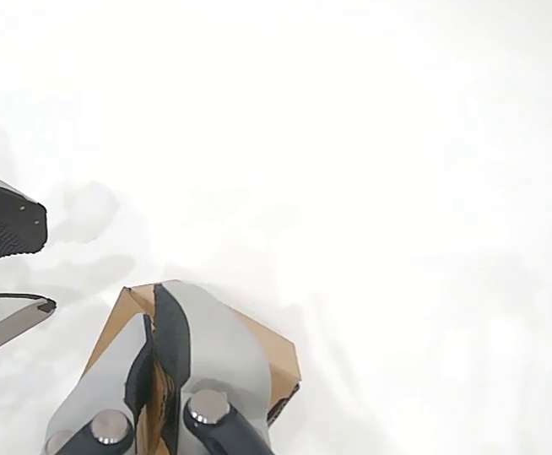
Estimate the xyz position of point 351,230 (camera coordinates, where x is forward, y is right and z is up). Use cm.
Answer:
(25.9, 4.1, -0.4)

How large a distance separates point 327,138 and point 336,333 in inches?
4.55

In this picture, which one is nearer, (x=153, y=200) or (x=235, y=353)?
(x=235, y=353)

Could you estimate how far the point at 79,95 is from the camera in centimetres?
25.7

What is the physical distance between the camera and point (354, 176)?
0.262 m

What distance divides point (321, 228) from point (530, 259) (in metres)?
0.117

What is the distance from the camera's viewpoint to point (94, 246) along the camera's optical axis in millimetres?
248

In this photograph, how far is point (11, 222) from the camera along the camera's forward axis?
155mm

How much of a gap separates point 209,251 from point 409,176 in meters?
0.124

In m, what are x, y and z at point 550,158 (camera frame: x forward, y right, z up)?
(0.269, 0.149, 0.036)

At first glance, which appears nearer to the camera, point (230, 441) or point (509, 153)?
point (230, 441)

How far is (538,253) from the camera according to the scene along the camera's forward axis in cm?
26.4

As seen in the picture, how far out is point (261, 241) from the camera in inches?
10.04

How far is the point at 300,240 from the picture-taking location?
25.6cm

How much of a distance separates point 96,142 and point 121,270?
86mm

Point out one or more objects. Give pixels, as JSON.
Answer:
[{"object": "carton", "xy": [276, 353]}]

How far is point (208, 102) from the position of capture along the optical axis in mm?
262

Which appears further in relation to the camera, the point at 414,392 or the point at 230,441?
the point at 414,392
